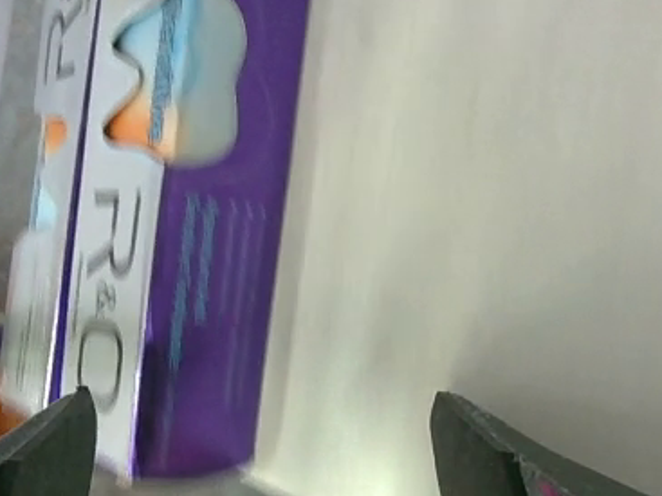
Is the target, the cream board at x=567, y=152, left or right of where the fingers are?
I'd say right.
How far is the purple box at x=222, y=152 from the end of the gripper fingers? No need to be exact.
Estimated at 3 inches.
